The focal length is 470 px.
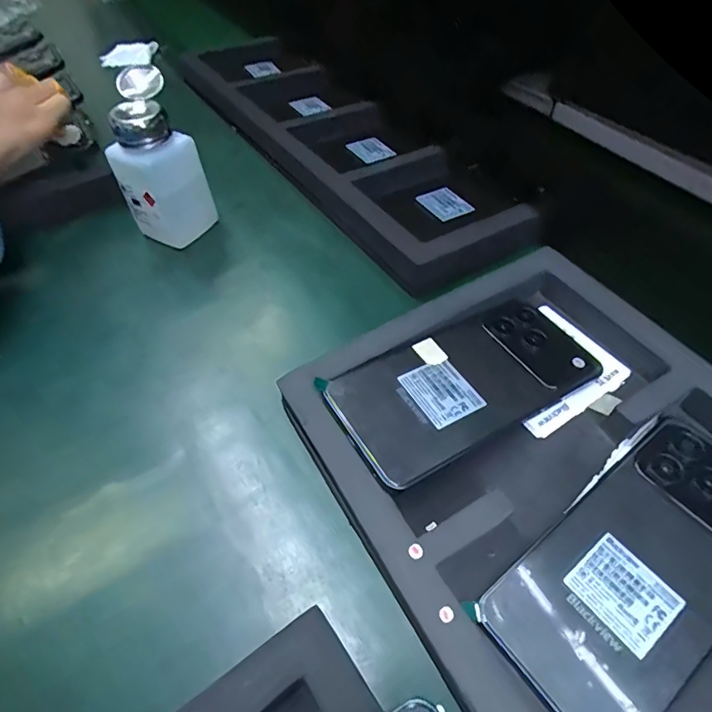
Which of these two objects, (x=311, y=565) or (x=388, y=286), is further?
(x=388, y=286)

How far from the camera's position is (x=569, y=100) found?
492mm

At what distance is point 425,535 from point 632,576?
0.10 meters

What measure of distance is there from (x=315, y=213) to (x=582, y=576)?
333 millimetres

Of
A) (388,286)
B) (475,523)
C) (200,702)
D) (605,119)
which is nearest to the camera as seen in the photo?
(200,702)

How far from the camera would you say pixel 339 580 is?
245 millimetres

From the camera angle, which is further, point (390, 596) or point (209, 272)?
point (209, 272)

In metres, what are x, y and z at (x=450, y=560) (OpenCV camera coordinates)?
(0.044, 0.095, 0.221)

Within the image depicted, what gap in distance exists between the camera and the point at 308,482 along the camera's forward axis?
10.91 inches

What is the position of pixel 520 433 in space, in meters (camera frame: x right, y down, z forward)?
(0.095, 0.045, 0.272)

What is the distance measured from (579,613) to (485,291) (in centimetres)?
19.3

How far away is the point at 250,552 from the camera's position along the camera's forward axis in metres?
0.25

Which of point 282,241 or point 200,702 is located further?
point 282,241

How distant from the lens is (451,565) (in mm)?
221

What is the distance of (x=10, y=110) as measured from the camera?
38.4 cm

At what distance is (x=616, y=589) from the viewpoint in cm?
21.8

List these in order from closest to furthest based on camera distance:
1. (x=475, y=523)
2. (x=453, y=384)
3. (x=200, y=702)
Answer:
(x=200, y=702) < (x=475, y=523) < (x=453, y=384)

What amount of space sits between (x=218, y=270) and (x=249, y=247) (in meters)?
0.04

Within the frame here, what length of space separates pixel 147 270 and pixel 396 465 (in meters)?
0.28

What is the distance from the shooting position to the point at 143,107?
1.135 ft

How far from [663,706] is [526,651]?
55 millimetres

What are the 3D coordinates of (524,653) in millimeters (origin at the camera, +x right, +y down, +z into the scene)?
(73, 129, 205)

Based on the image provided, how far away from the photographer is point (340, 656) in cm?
20.3
